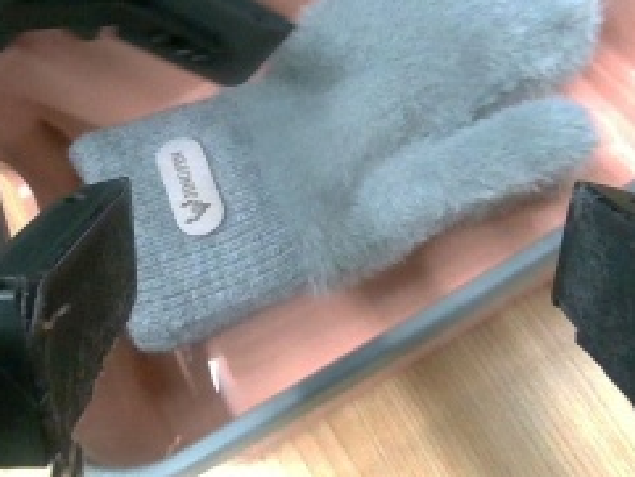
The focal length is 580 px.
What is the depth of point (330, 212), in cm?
19.2
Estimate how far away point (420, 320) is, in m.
0.139
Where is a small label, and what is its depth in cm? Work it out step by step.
Pixel: (183, 162)
Opposite edges: (166, 194), (211, 179)
Size in pixels = sqrt((211 - 166)**2 + (194 - 179)**2) = 47 px
Physical size ~ 1.6 cm
Depth = focal length * physical size / size in pixels = 580 * 1.6 / 47 = 19.7 cm
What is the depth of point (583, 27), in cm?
21.4
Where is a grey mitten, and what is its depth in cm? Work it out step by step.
Pixel: (396, 130)
Opposite edges: (299, 24), (409, 251)
Size in pixels = sqrt((409 - 299)**2 + (251 - 24)**2) = 252 px
Physical size ~ 9.1 cm
Depth = focal length * physical size / size in pixels = 580 * 9.1 / 252 = 20.9 cm
